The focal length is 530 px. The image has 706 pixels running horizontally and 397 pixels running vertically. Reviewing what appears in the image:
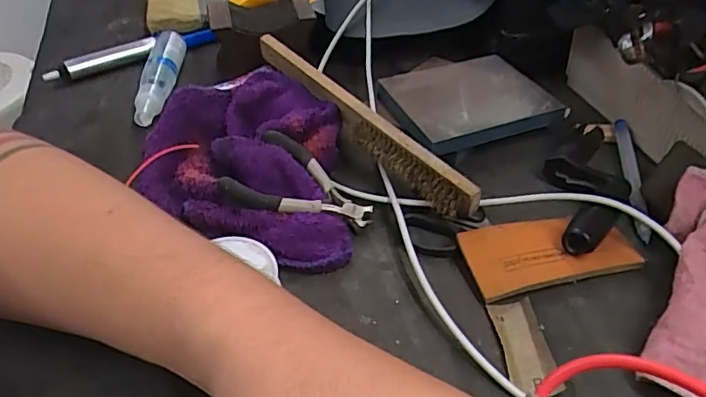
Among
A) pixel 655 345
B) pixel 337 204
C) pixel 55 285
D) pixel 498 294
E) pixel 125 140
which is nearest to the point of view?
pixel 55 285

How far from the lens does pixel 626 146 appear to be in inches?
16.52

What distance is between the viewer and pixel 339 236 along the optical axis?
34.4cm

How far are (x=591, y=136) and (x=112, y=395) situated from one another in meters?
0.370

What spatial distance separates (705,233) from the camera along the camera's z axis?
307 millimetres

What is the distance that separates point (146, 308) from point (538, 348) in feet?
0.657

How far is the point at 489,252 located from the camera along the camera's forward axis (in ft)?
1.051

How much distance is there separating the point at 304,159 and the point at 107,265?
0.169 meters

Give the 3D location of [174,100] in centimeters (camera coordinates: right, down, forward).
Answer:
(-13.6, -7.5, 40.6)

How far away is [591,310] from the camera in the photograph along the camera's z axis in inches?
12.09

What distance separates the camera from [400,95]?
446mm

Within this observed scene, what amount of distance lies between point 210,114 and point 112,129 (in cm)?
10.7

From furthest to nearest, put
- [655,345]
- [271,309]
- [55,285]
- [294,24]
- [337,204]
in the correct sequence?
1. [294,24]
2. [337,204]
3. [655,345]
4. [55,285]
5. [271,309]

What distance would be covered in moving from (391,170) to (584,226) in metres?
0.128

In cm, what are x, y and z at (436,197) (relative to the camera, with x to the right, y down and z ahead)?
(5.5, -0.1, 35.2)

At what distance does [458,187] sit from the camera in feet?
1.117

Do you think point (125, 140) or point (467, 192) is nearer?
point (467, 192)

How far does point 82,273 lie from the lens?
23.9 centimetres

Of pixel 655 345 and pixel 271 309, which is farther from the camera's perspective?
pixel 655 345

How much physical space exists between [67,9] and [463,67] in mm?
515

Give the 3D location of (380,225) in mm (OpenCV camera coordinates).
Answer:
(19, 18, 360)

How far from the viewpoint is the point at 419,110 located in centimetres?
42.4

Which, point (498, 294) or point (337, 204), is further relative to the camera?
point (337, 204)
